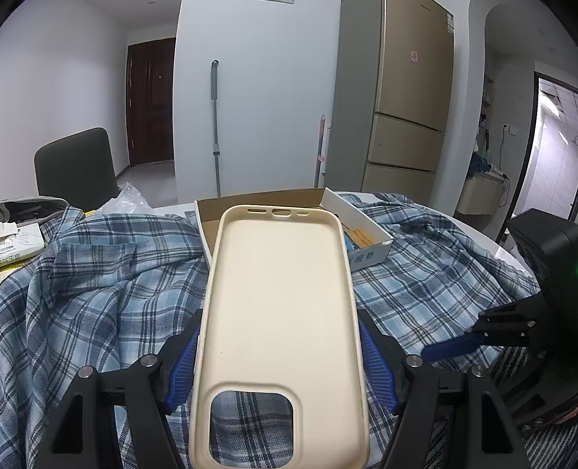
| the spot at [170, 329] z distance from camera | 19 cm |
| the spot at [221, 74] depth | 108 cm |
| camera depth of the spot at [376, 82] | 90 cm |
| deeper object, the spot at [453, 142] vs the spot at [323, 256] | The spot at [453, 142] |
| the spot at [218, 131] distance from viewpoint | 124 cm |
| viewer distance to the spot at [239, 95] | 117 cm |
